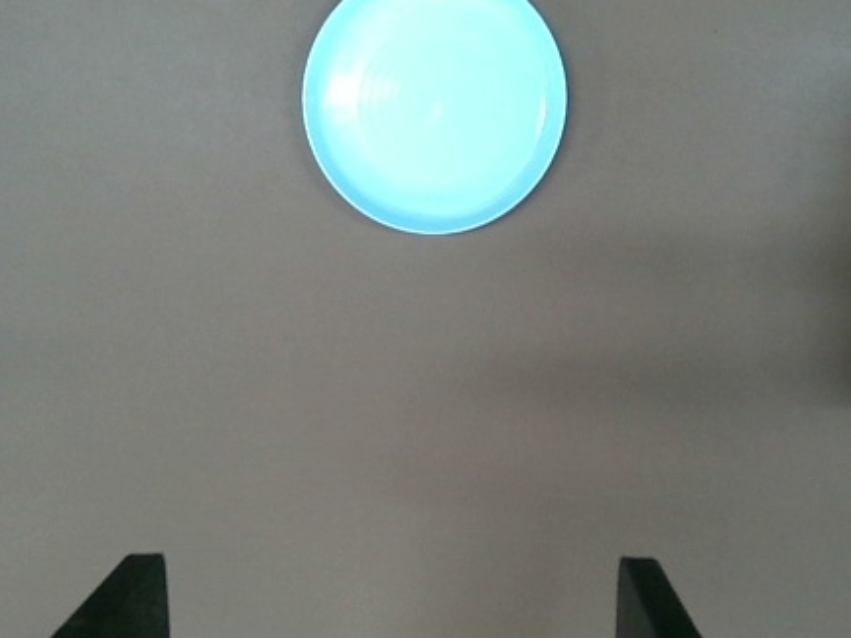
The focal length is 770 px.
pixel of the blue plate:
(434, 95)
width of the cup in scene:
not in this picture
